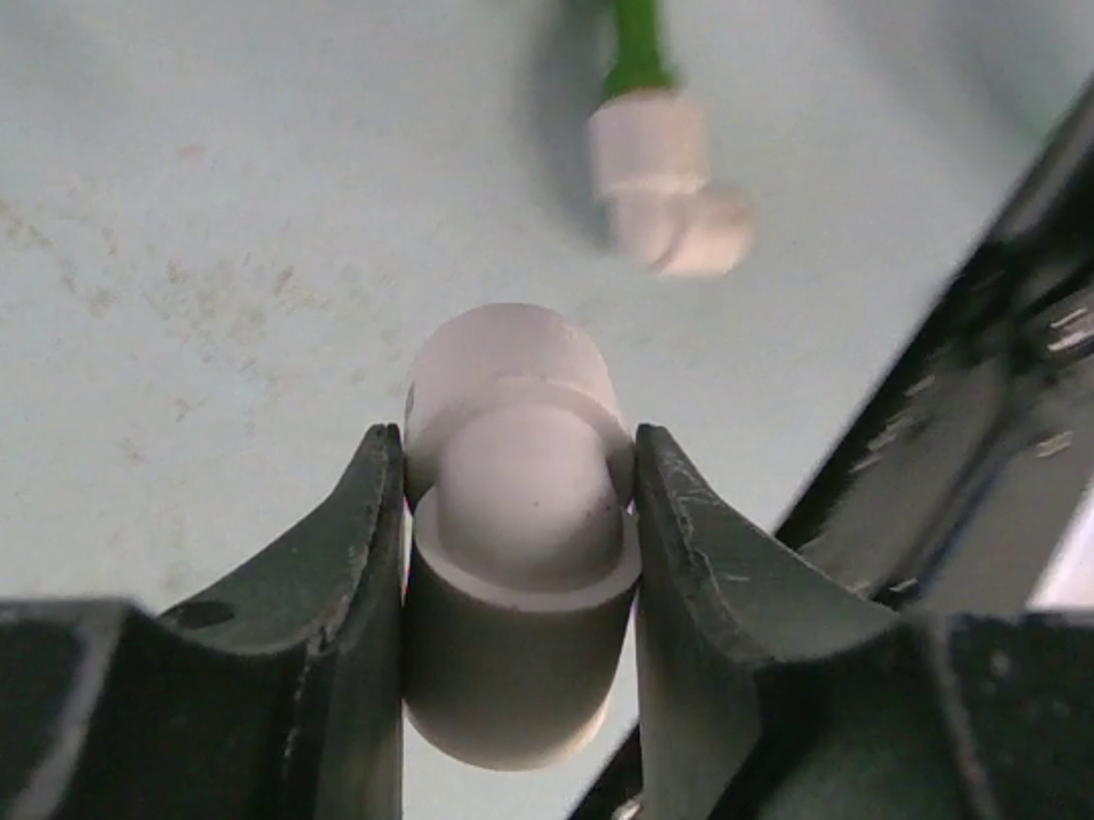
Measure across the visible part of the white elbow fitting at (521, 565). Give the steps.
Actual span ≈ 7.1 cm
Endpoints: (521, 305), (521, 768)
Apparent span = 768 - 305 = 463 px
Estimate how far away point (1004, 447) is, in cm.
39.7
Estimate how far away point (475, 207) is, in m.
0.298
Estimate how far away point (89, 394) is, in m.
0.245
